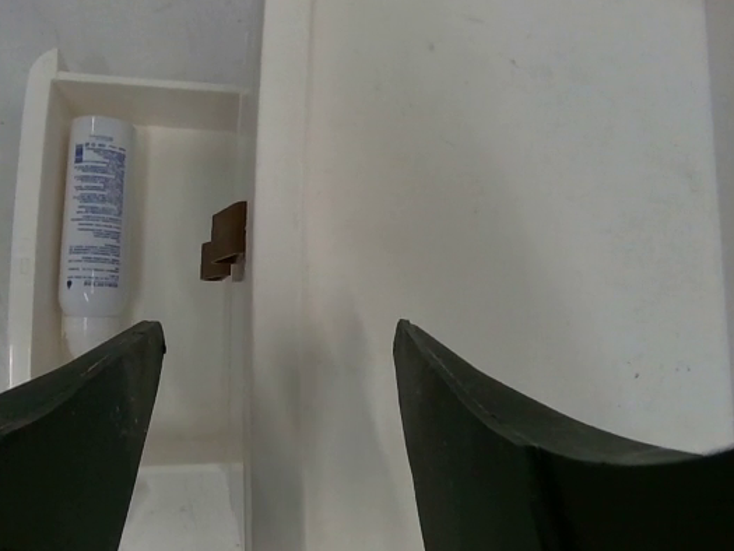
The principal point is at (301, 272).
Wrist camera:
The tube's position minus the fingertip position, in camera axes x right, y down, z forward, units of centimeters: what is it?
(-12.3, -4.3, 19.7)
